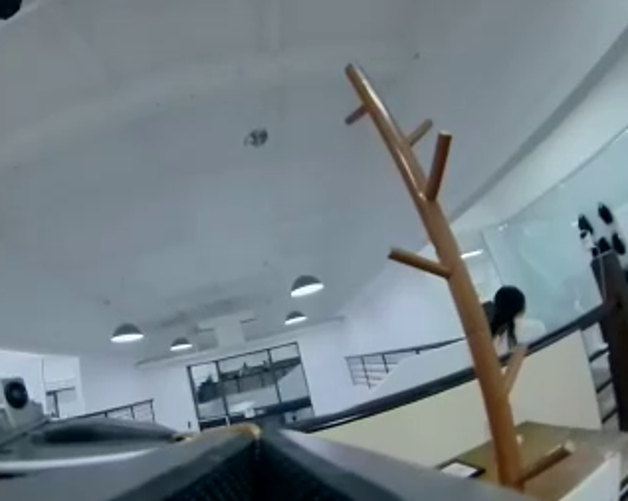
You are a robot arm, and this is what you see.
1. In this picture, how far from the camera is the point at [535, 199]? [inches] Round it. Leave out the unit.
148
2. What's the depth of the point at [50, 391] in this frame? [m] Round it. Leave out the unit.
4.10
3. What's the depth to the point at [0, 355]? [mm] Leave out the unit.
3398
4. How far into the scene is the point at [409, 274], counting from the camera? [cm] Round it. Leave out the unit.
446
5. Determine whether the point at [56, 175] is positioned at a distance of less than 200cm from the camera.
No
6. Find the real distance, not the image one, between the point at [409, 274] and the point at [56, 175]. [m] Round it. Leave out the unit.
4.70
